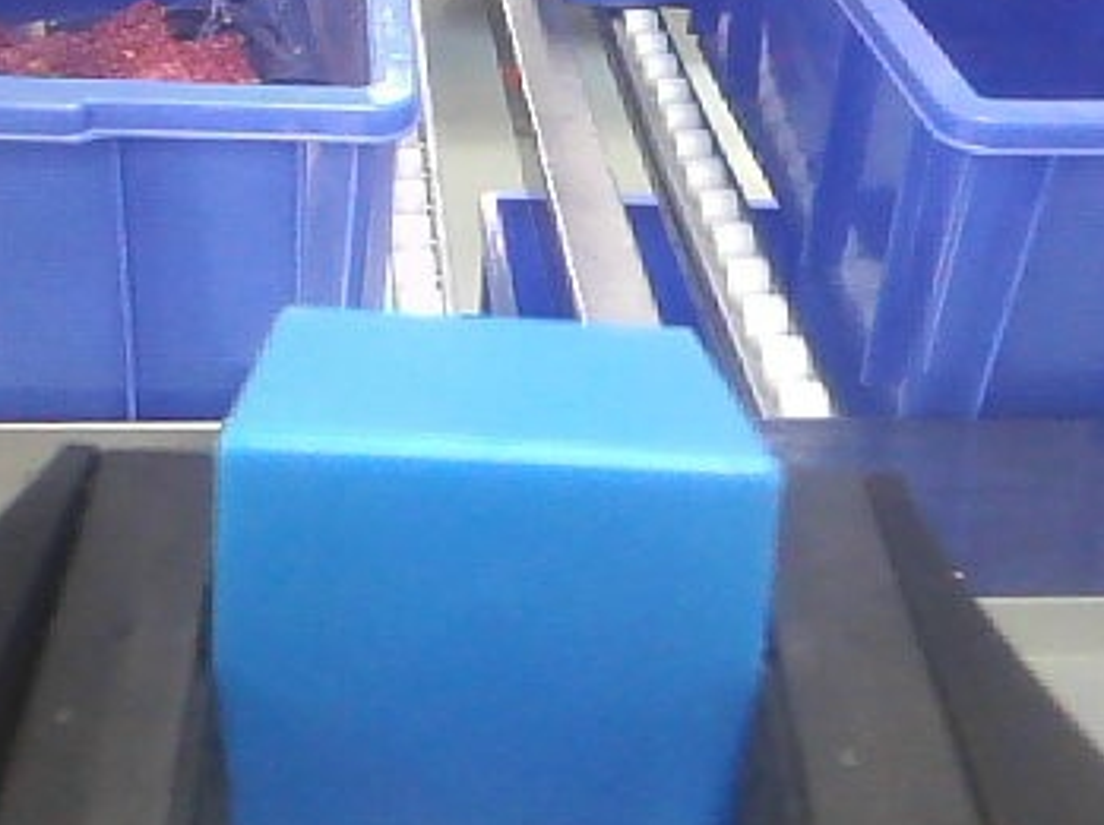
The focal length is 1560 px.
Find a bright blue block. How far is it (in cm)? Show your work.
Location: (498, 640)
Edges: (213, 628), (763, 651)
Size in pixels = √((763 - 213)² + (651 - 628)²) = 550 px
Physical size ≈ 3.3 cm
Distance from the camera = focal length × physical size / size in pixels = 1560 × 3.3 / 550 = 9.4 cm
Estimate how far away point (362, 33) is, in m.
0.66
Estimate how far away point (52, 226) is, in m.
0.57
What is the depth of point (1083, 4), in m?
1.05
